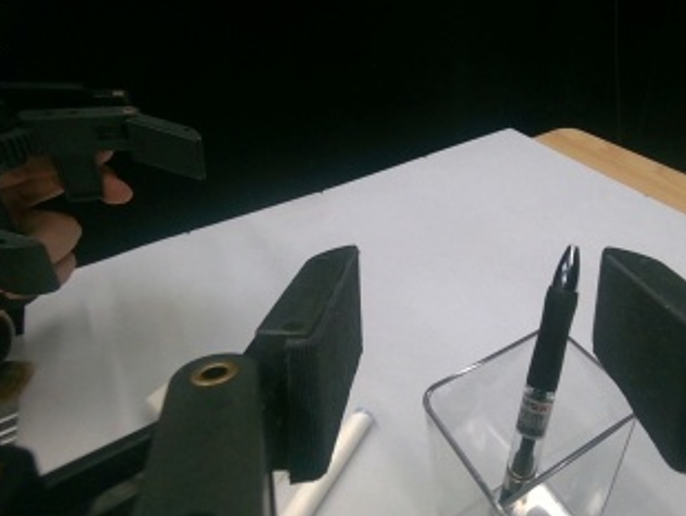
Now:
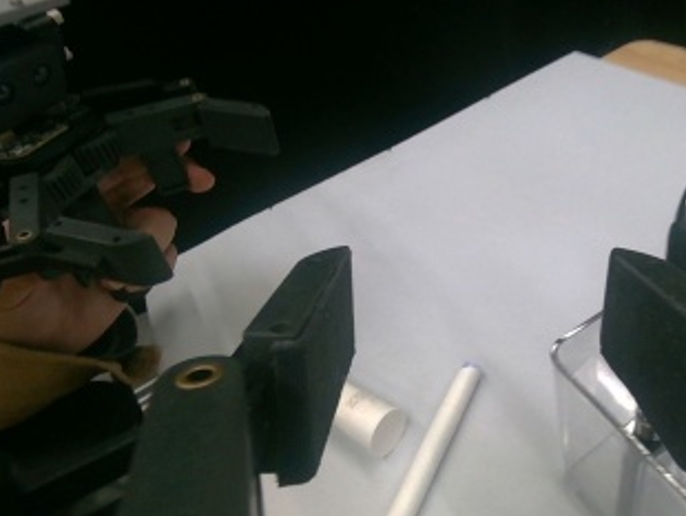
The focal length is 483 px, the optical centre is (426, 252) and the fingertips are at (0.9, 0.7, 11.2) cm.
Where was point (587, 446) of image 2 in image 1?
[458, 502]
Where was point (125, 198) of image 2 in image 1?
[26, 198]
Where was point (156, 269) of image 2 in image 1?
[42, 279]
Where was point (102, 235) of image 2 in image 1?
out of view
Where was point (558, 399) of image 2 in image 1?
[433, 454]
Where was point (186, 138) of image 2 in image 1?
[109, 148]
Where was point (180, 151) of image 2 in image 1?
[99, 160]
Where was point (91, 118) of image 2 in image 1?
[2, 112]
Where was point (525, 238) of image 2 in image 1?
[438, 291]
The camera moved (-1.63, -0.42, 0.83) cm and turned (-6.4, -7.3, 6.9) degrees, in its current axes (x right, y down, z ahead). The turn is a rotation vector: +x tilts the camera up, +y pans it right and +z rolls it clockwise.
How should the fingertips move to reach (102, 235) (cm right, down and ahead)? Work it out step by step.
Same point in image 1: out of view, so can't triangulate
Depth by eye ≈ 17.8 cm
Right of the camera ≈ -12.1 cm
Down from the camera ≈ -0.6 cm
Offset = (right, down, depth) - fingertips = (-12.1, -0.6, 17.8) - (0.9, 0.7, 11.2) = (-13.0, -1.3, 6.6) cm
Would the fingertips close on that exact spot? no
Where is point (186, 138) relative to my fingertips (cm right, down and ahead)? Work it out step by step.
Same point in image 1: (109, 148)
Lens distortion: small, but there's too little parallax to triangulate reliably
Depth by eye ≈ 25.5 cm
Right of the camera ≈ -12.8 cm
Down from the camera ≈ -6.1 cm
Offset = (right, down, depth) - fingertips = (-12.8, -6.1, 25.5) - (0.9, 0.7, 11.2) = (-13.7, -6.8, 14.3) cm
Would the fingertips close on that exact spot? no
